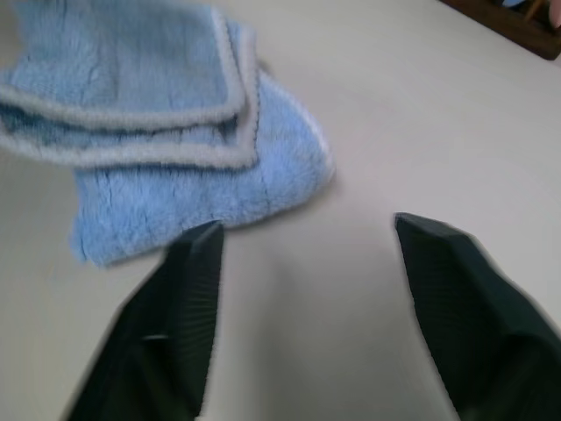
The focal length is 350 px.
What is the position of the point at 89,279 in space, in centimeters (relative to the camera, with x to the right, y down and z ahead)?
(-7.5, 2.8, 13.8)

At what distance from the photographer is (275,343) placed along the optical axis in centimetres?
12.8

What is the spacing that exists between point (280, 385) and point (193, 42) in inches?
7.33

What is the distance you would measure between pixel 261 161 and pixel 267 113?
0.04m

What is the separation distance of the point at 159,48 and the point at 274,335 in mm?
167

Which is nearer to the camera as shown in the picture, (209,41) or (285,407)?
(285,407)

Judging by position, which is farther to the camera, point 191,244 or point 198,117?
point 198,117

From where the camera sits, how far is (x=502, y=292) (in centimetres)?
6.4

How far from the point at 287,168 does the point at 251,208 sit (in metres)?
0.03

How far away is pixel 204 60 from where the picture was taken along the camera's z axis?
0.20m

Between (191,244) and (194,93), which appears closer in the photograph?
(191,244)

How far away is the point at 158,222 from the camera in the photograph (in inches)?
5.47

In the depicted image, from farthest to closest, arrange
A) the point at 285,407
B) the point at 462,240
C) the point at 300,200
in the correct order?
the point at 300,200 > the point at 285,407 > the point at 462,240

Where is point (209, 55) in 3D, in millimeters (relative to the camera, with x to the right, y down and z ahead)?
(-38, -90, 200)

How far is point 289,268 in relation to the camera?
15.0cm

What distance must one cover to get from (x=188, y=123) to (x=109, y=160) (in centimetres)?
4.0

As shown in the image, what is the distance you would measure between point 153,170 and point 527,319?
0.14 metres

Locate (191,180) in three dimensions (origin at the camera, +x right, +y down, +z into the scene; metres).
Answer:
(-0.037, -0.013, 0.150)

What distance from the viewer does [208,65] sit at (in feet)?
0.64

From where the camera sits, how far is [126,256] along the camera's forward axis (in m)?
0.14

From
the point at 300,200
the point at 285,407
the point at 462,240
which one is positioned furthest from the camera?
the point at 300,200

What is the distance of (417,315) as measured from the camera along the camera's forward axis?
8.8 centimetres

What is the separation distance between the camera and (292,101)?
192 mm
